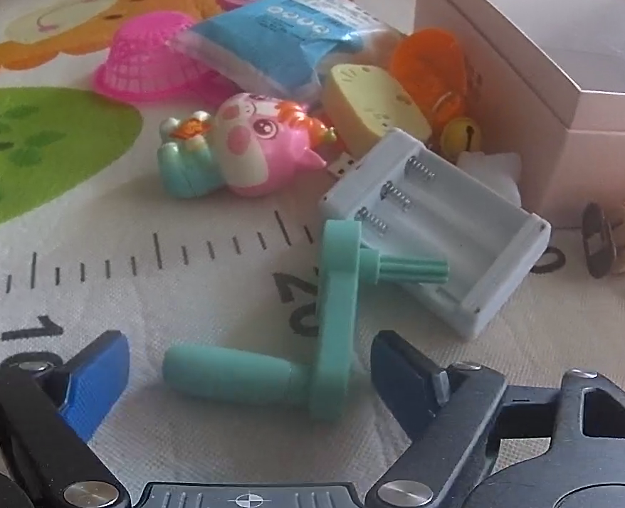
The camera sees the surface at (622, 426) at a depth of 0.082 meters.
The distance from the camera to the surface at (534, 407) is 0.093 meters.
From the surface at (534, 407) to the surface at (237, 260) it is 0.135 meters.
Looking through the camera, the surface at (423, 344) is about 0.183 meters away.
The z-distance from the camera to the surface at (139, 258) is 0.200 meters.
